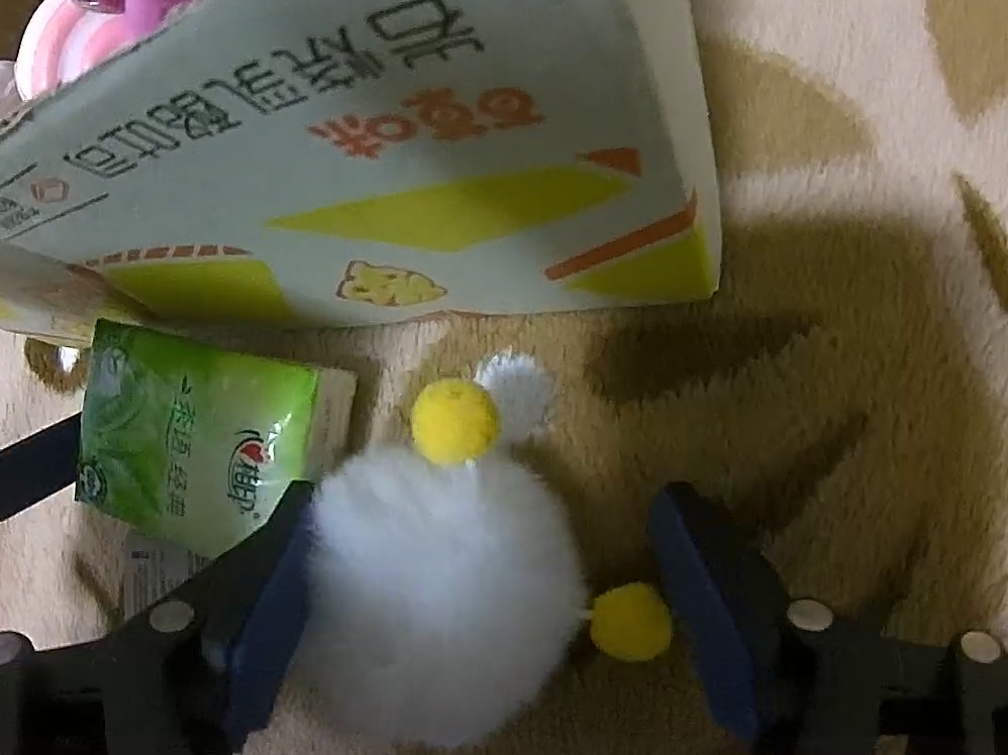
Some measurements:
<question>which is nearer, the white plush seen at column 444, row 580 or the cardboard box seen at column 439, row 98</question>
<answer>the cardboard box</answer>
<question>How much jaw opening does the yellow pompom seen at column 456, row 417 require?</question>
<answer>around 0.016 meters</answer>
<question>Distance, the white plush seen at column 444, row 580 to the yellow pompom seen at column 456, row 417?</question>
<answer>around 0.029 meters</answer>
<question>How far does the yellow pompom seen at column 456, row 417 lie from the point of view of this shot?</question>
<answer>around 0.112 meters</answer>
